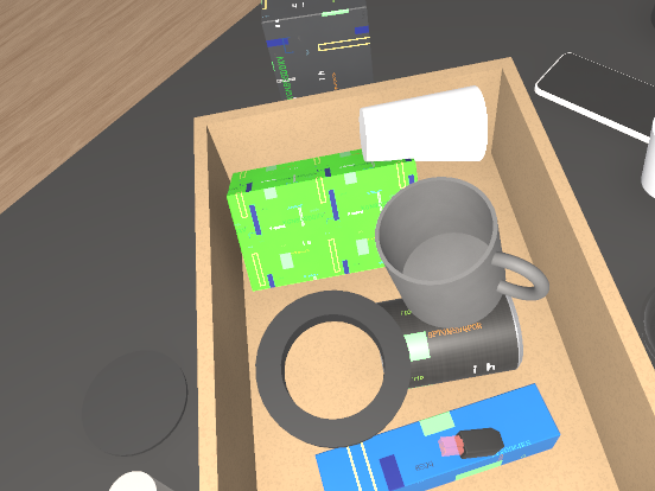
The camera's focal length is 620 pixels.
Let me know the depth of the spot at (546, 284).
roughly 410 millimeters

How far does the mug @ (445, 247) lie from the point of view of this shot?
roughly 502 millimeters

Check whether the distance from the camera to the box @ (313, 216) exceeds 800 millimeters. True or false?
false

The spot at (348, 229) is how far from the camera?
roughly 549 millimeters

